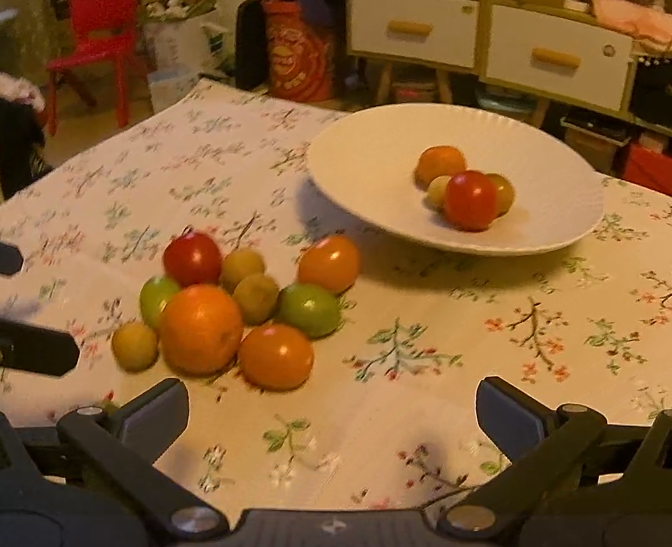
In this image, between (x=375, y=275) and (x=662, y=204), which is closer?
(x=375, y=275)

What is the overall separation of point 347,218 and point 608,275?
0.593 feet

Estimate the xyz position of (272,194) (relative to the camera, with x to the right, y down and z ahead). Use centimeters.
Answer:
(-4.8, -6.0, 34.7)

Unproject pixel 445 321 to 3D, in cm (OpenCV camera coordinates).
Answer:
(5.7, 2.5, 23.9)

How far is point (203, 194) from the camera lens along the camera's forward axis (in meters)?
0.35

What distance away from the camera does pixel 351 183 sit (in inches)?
12.24

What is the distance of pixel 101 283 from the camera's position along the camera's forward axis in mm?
276

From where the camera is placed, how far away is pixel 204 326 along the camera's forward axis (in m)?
0.21

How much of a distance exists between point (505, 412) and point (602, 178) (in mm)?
338

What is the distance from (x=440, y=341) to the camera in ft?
0.75

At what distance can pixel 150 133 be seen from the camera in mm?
462

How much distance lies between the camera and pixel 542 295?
254 millimetres

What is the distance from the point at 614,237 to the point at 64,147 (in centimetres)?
148.9

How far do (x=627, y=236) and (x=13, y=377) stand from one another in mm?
419

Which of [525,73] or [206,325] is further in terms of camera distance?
[525,73]

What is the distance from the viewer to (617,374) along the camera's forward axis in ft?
0.68

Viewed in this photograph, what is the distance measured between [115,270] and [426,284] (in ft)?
0.65

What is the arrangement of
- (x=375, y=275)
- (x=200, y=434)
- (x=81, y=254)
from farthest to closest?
(x=81, y=254) > (x=375, y=275) > (x=200, y=434)

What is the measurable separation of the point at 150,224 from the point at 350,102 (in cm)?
119.6

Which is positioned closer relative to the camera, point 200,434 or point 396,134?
point 200,434

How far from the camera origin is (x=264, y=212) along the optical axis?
1.085 feet

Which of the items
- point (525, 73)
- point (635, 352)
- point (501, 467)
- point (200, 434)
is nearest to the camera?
point (501, 467)

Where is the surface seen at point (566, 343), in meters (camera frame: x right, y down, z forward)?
(0.123, 0.037, 0.226)
